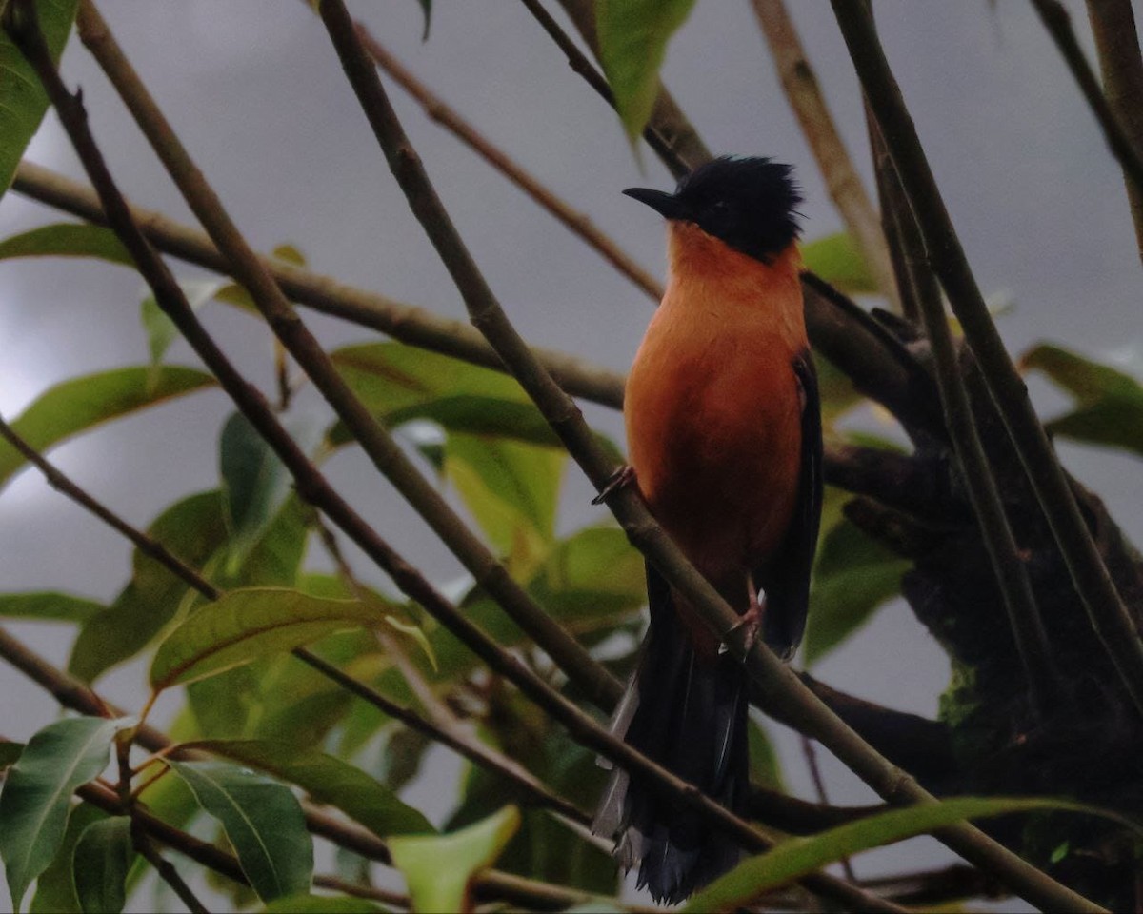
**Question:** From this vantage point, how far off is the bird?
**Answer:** That's 0.561 m.

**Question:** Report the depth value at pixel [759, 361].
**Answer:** Approximately 0.550 m.

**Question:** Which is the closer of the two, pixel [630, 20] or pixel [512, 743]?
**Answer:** It's pixel [630, 20].

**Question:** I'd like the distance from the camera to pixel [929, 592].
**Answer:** Estimated at 0.552 m.

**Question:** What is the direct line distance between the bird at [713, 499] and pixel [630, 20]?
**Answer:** Looks like 0.215 m.

